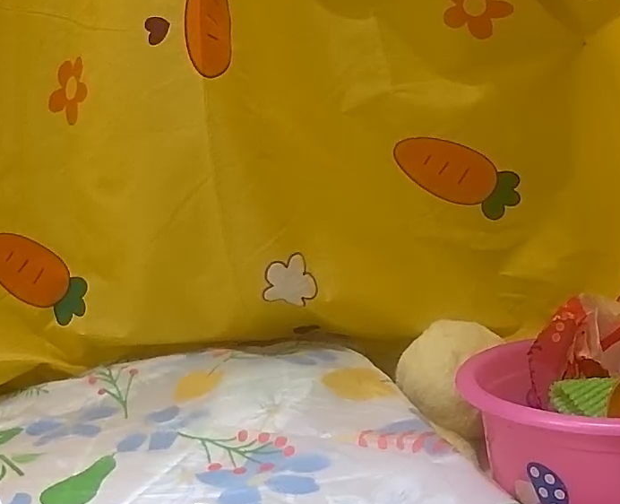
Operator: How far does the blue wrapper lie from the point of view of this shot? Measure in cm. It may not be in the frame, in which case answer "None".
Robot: None
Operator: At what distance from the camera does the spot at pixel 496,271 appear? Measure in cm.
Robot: 72
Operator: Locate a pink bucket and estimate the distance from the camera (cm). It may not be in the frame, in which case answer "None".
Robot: 615,465, 27 centimetres
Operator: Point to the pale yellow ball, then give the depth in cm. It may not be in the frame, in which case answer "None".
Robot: 440,367, 57 centimetres
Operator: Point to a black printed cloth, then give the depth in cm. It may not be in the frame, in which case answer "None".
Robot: None
